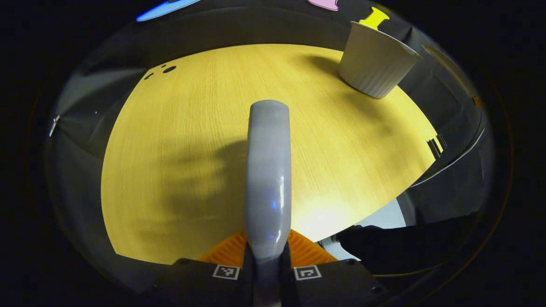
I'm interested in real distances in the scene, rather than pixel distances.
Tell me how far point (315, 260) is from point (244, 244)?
5.8 centimetres

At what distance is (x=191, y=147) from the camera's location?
0.21 metres

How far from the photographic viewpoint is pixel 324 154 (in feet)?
0.74

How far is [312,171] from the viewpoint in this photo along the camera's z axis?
0.687 feet

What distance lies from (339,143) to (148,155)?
33.5cm

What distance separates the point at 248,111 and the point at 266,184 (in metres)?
0.19

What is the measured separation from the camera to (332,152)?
0.749 ft

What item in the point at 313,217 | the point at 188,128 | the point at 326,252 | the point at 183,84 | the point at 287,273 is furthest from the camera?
the point at 183,84

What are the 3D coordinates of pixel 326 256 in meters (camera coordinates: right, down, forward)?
(0.038, 0.080, 0.075)

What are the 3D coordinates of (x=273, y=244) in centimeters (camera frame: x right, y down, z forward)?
(0.1, 7.4, 8.9)

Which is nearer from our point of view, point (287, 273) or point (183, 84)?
point (287, 273)

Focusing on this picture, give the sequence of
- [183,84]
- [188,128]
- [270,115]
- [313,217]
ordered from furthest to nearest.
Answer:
1. [183,84]
2. [188,128]
3. [313,217]
4. [270,115]

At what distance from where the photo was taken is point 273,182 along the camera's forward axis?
10.5 centimetres

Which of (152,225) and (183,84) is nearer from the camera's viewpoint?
(152,225)

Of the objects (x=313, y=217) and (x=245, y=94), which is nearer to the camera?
(x=313, y=217)

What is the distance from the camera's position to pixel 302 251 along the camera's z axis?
8.6 cm

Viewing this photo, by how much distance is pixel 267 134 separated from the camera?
11.9 centimetres

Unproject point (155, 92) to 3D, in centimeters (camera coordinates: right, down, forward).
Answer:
(-31.7, -19.8, 27.8)

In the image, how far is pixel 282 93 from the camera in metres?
0.29

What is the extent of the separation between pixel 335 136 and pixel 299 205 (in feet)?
0.48

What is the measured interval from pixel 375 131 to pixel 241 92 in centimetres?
29.8

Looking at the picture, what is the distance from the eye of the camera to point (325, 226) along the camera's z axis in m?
0.17

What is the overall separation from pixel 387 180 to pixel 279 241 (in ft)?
0.79
